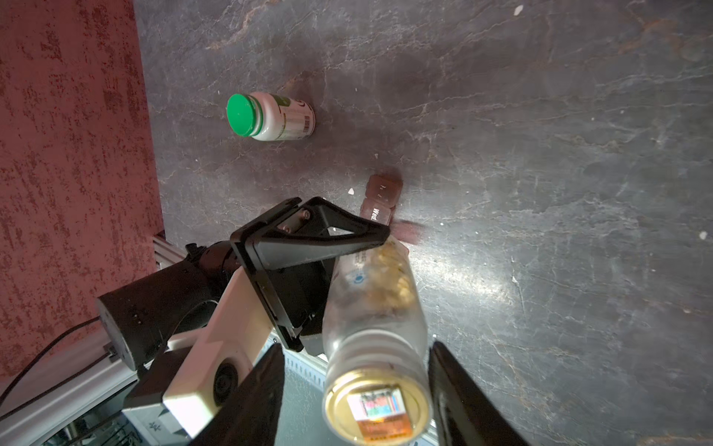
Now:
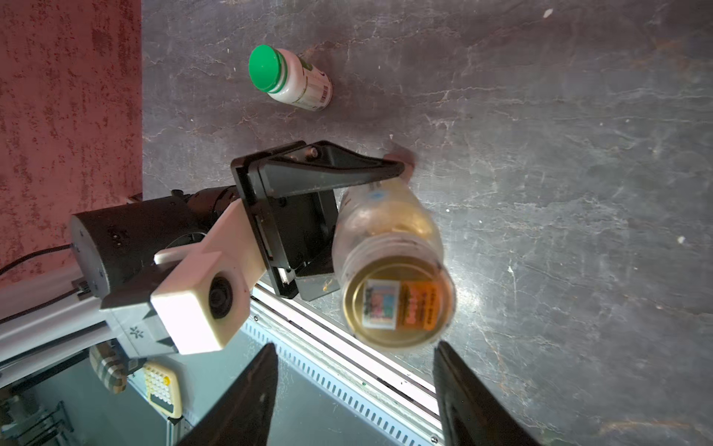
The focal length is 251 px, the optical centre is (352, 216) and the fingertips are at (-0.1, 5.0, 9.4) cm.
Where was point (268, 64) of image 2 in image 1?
[243, 111]
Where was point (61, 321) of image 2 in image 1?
[99, 382]
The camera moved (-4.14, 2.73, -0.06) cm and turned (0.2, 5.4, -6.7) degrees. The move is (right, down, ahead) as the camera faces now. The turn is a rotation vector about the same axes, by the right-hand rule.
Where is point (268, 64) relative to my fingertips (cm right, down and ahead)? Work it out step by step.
Same point in image 1: (243, 111)
Lens distortion: small
With the camera's turn undone = (243, 111) rotated by (-0.2, -5.4, 6.7) degrees = (228, 93)
Parallax in x = 228 - 268 = -40 px
Pixels from centre = 228 - 352 = -124 px
Depth = (focal length × move right - pixels from centre × move ahead) / parallax = (251 × (-4.14) - (-124) × (-0.06)) / (-40) = (-1039.14 - 7.44) / (-40) = -1046.58 / (-40) = 26.2 cm
Right of the camera ≈ -8.7 cm
Down from the camera ≈ -14.8 cm
From the fingertips = (right, down, depth) - fingertips = (-8.7, -14.8, 26.2) - (-0.1, 5.0, 9.4) = (-8.6, -19.8, 16.8) cm
Between the fingers? no
